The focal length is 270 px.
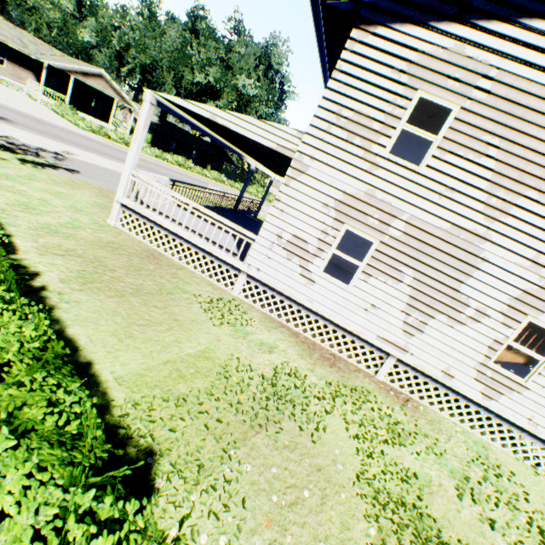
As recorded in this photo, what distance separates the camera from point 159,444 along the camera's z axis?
11.7 feet

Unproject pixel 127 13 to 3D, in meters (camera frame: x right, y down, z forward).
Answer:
(-38.23, -68.27, 71.75)

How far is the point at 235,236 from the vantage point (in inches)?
471

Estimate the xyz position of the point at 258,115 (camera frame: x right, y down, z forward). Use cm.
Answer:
(-193, -2157, 3741)

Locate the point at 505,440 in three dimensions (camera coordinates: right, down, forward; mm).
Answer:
(6397, 4619, 7484)

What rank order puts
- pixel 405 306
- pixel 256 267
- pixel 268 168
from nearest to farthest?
pixel 405 306, pixel 256 267, pixel 268 168

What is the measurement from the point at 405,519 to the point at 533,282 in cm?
606

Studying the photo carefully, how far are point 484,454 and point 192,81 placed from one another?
43389 mm

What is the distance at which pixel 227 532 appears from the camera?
304cm

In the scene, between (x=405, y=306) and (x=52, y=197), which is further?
(x=52, y=197)

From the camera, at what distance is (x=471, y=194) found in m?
6.61

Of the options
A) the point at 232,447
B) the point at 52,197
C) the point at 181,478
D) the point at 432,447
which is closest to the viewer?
the point at 181,478

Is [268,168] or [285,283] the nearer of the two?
[285,283]

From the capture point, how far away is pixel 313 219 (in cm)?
767

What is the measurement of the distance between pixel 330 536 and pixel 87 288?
6.02m

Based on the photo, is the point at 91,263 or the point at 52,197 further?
the point at 52,197

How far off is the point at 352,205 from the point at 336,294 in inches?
98.7

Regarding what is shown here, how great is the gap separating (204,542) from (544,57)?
407 inches

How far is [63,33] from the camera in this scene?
208ft

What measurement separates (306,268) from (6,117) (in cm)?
2221

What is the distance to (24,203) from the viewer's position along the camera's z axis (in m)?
7.96

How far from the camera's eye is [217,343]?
6.07 m

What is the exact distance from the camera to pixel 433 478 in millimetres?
5293
